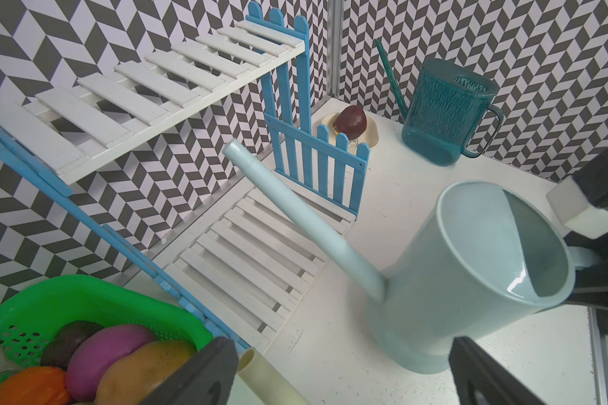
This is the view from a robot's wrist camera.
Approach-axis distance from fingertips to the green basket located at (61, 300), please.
About 14.1 cm, forward only.
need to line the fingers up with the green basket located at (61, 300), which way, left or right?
It's left for the green basket located at (61, 300).
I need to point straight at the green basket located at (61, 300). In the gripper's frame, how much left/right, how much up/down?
It's 31.0 cm left and 14.6 cm down.
